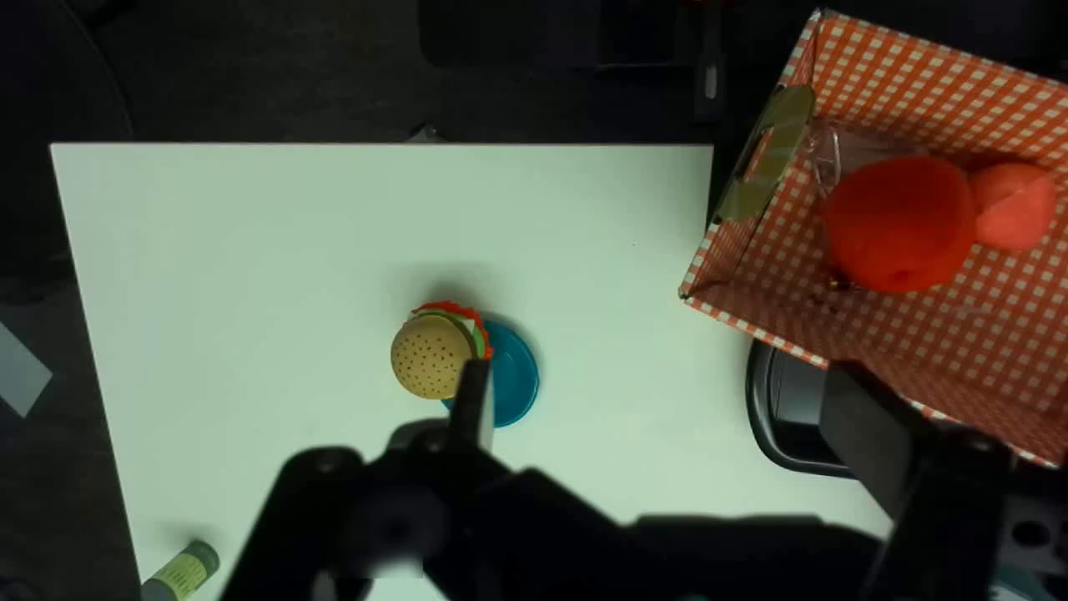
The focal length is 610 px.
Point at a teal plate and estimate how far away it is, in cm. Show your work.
Location: (517, 381)
Edge pixels: (509, 324), (519, 420)
Size in the image = sqrt((519 - 509)^2 + (420 - 324)^2) = 97 px
True size: about 8.6 cm
Distance = focal length * true size / size in the image = 610 * 8.6 / 97 = 54.1 cm
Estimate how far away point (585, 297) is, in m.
0.50
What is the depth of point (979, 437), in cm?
11.6
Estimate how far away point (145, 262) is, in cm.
60.0
